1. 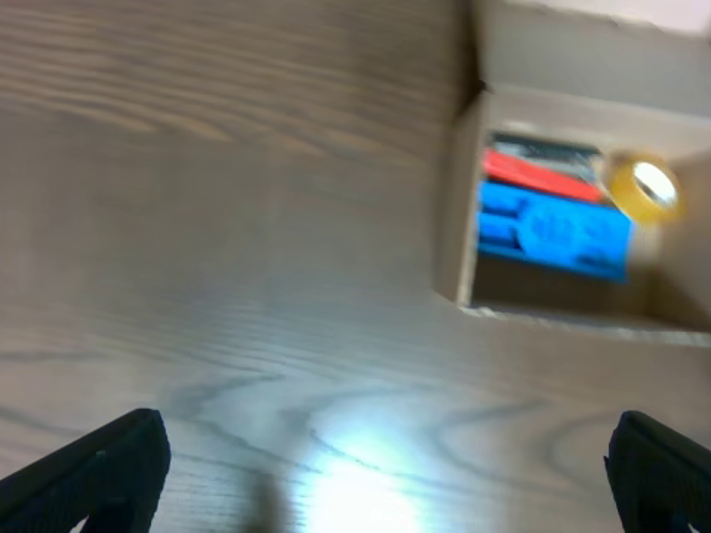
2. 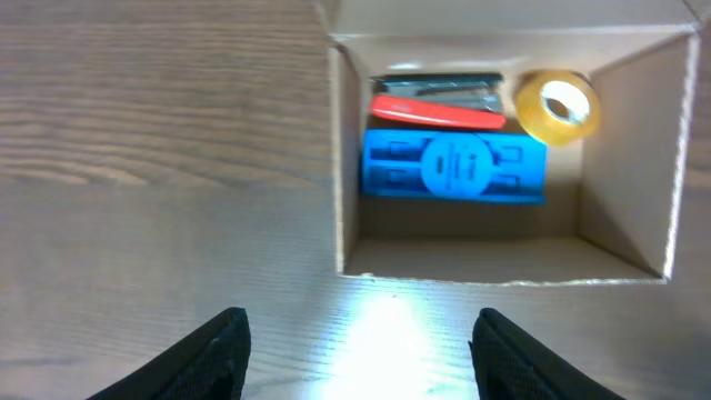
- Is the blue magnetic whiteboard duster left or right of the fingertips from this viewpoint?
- right
